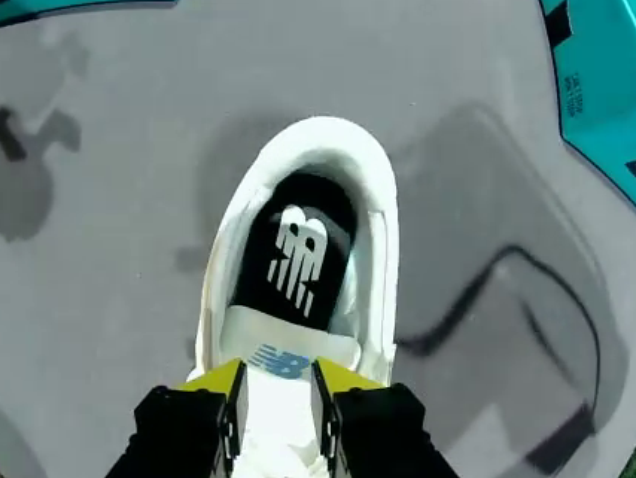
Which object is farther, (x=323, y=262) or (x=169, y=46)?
(x=169, y=46)

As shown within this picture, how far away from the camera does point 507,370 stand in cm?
23.1

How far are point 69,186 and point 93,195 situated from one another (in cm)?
2.9

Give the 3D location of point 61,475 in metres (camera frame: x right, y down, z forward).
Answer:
(-0.266, 0.260, 0.179)

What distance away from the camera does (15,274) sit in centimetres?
18.6

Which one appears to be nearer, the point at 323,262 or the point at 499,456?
the point at 323,262

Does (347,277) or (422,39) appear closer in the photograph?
(347,277)

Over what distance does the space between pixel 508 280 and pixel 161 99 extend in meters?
0.32

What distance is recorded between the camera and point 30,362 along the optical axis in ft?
0.60

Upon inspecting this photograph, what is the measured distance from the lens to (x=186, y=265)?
206 millimetres

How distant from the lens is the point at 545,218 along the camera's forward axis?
0.24 metres

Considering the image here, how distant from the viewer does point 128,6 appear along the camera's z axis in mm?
203

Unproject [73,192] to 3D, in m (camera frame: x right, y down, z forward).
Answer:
(-0.194, -0.039, 0.196)

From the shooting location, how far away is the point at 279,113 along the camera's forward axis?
215 mm

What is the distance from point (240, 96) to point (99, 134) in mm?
120

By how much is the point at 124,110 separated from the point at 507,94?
1.103 feet

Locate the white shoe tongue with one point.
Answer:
(276,428)

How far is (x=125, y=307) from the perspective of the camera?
19.9cm

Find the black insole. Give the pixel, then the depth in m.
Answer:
(301,253), 0.173 m
